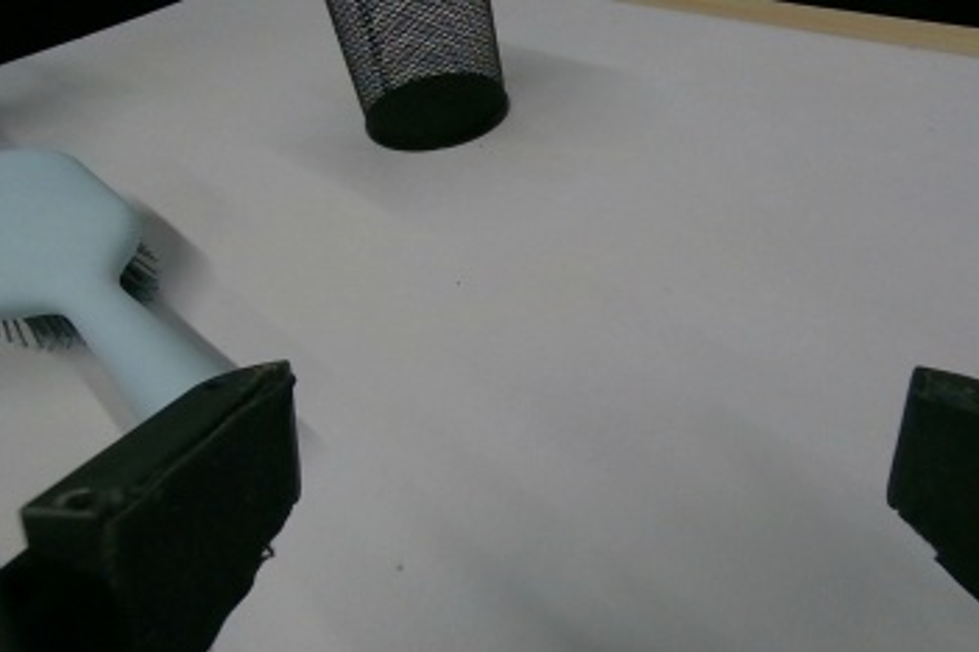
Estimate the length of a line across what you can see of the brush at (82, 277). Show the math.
True span ≈ 7.2 cm
Opposite edges: (34, 346), (132, 207)
Span in the image = √((132 - 34)² + (346 - 207)²) = 170 px
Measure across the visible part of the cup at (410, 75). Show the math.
True span ≈ 7.7 cm
Opposite edges: (350, 75), (500, 75)
Span in the image = 500 - 350 = 150 px
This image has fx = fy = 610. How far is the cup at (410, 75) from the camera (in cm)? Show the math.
Distance from the camera = focal length × true span / span in the image = 610 × 7.7 / 150 = 31.3 cm
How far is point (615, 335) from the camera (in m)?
0.214
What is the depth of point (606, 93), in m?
0.335
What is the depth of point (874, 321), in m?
0.202
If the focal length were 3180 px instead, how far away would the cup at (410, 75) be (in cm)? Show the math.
Distance from the camera = focal length × true span / span in the image = 3180 × 7.7 / 150 = 163.2 cm
